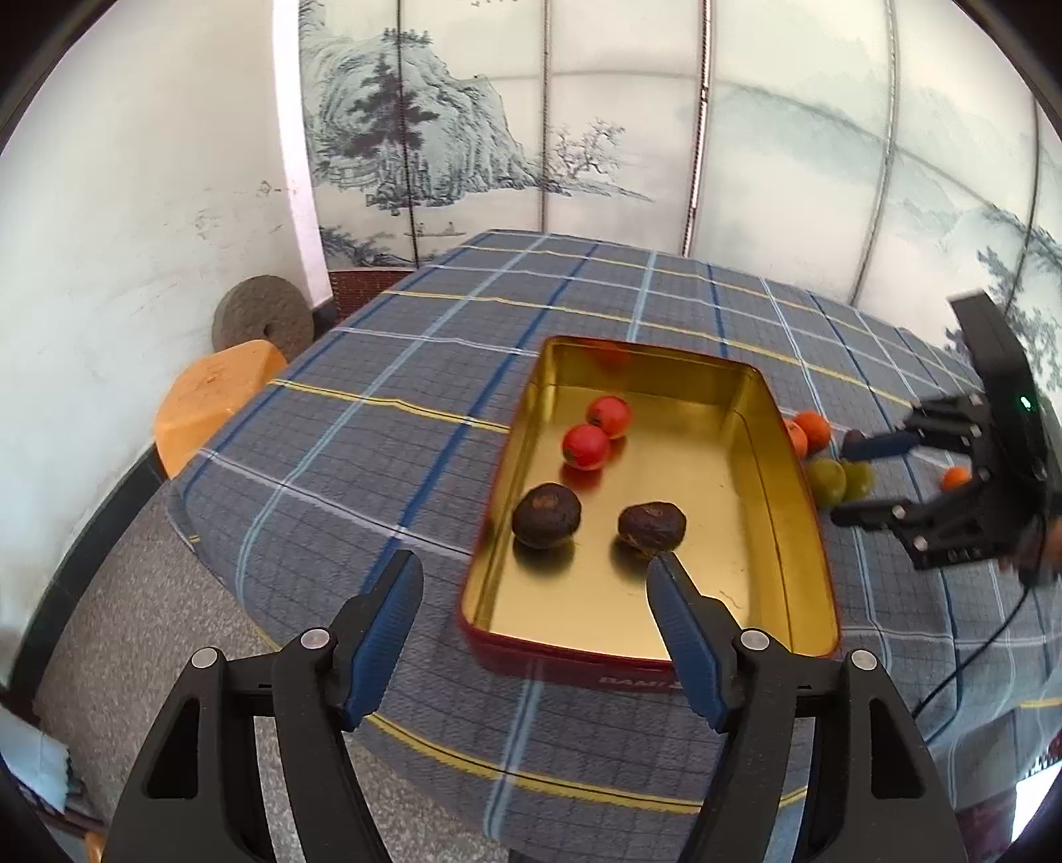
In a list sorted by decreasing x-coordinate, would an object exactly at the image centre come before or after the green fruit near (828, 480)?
after

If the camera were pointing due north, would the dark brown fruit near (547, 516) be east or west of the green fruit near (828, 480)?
west

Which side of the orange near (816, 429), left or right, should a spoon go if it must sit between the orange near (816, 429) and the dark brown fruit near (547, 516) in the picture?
left

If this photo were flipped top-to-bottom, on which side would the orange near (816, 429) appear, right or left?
right

